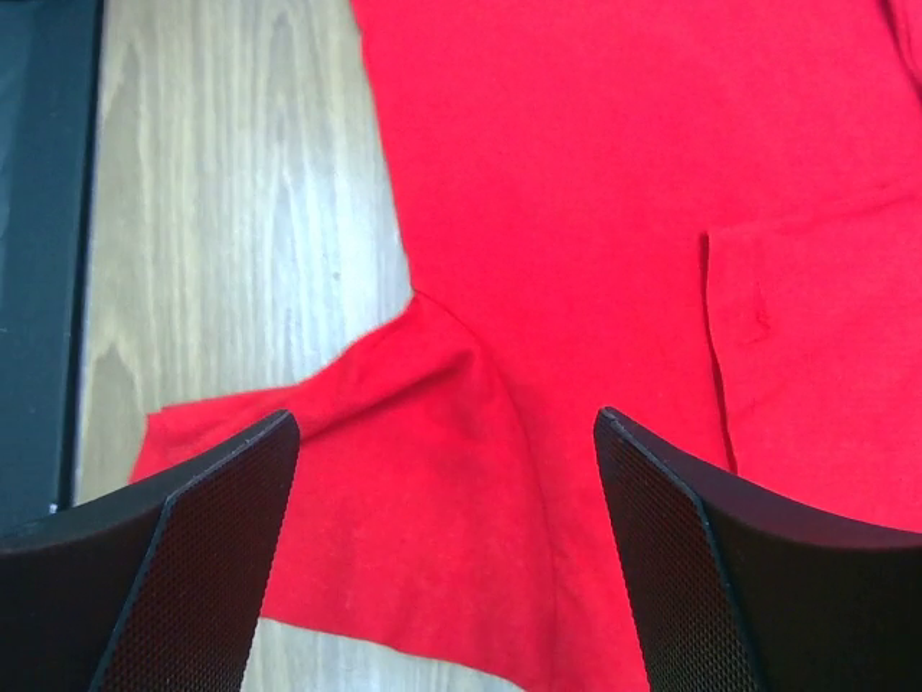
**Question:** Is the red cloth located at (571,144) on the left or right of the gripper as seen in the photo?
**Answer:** Right

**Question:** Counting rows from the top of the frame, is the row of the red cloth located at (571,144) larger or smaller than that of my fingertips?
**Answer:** Smaller

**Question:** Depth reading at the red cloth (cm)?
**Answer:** About 30.6 cm

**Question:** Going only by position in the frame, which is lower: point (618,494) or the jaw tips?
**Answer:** Point (618,494)

